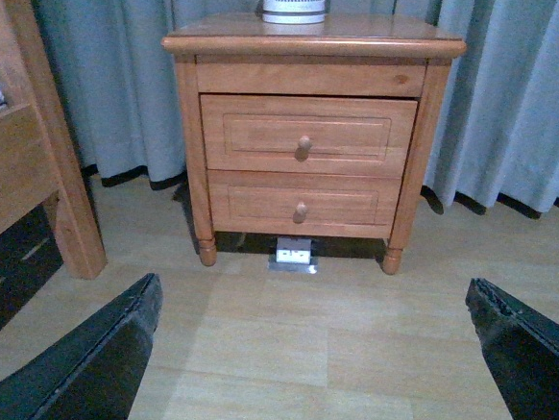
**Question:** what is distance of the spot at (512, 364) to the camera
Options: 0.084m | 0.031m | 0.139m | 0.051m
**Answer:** 0.084m

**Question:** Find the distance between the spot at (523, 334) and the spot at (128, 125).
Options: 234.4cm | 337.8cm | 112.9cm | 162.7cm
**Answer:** 112.9cm

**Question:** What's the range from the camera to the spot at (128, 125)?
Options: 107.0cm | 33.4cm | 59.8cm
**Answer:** 107.0cm

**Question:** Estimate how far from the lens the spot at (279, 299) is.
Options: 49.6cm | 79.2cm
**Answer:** 79.2cm

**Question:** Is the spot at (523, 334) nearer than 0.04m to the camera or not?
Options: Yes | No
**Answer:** No

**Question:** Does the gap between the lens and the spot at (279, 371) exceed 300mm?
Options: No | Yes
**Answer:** Yes

